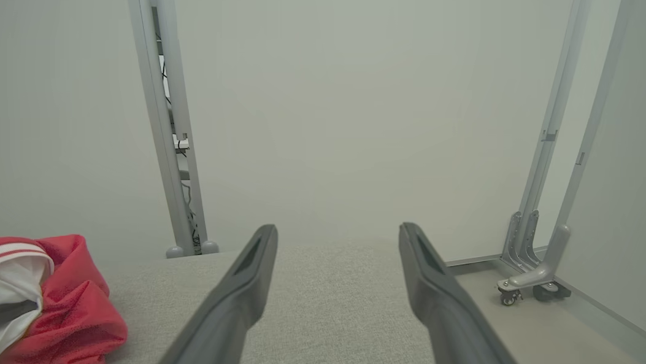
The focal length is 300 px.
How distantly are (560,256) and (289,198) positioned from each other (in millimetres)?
756

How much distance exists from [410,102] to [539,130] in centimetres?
43.0

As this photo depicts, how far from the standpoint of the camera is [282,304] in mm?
325

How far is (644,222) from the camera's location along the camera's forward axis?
590 mm

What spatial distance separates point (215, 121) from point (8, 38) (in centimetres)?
36.0

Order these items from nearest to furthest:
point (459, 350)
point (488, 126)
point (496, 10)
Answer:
point (459, 350) < point (496, 10) < point (488, 126)

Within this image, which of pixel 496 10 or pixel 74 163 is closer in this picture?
pixel 74 163

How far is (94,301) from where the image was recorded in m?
0.230

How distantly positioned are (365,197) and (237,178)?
1.058 feet

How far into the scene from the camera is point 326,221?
0.781 meters

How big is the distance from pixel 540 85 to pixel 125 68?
989 mm

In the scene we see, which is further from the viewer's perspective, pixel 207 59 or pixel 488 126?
pixel 488 126

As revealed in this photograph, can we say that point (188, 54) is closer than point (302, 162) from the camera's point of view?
Yes

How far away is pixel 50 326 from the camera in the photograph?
0.701 feet

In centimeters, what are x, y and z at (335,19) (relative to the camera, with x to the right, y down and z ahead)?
(2.6, -33.9, 65.6)

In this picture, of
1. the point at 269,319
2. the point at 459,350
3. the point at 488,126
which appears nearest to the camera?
the point at 459,350

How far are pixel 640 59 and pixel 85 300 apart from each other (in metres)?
1.014

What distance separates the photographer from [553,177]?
87.6 centimetres

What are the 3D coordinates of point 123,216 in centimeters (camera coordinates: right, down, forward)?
(-43.0, 7.4, 65.4)

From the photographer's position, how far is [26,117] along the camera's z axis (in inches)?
22.17

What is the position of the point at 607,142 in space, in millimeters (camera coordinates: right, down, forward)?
(672, -96, 681)

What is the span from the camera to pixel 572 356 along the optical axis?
2.154 ft

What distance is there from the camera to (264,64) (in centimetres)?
64.9
